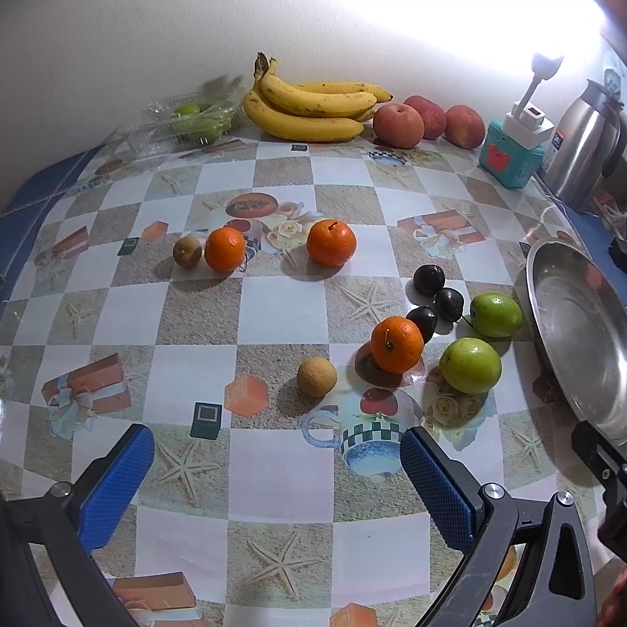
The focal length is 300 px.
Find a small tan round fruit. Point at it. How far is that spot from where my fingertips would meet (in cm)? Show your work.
Where the fingertips would meet: pixel (274, 417), depth: about 13.1 cm
Small tan round fruit: pixel (316, 375), depth: about 17.9 cm
Forward = object depth - fingertip depth = 17.9 - 13.1 = 4.8 cm
Right of the fingertips: about 2.6 cm
Down from the fingertips: about -1.3 cm
Distance = sqrt(forward^2 + right^2 + down^2) = sqrt(4.8^2 + 2.6^2 + (-1.3)^2) = 5.6 cm
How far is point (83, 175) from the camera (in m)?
0.370
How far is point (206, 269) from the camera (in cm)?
24.9
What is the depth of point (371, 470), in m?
0.170
